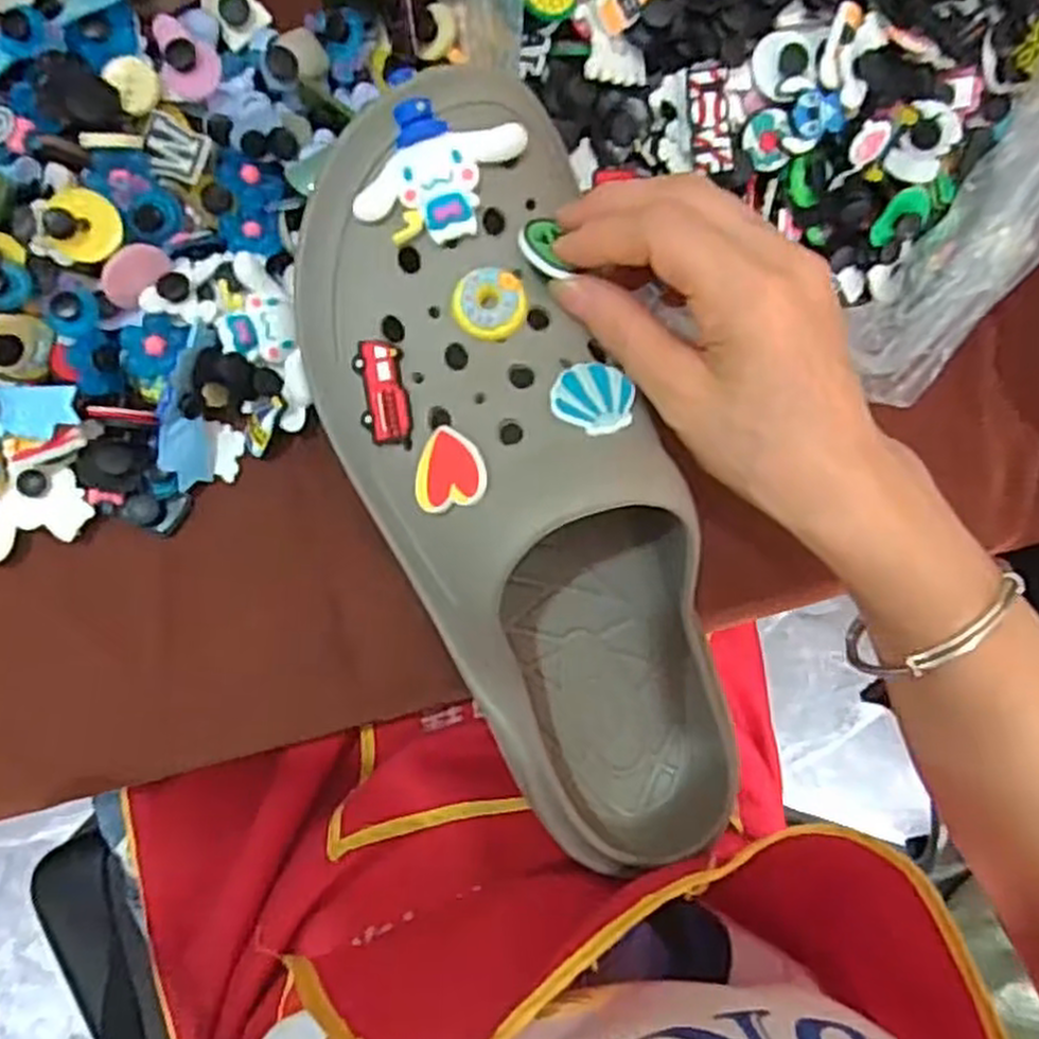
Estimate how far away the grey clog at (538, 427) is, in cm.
28.6
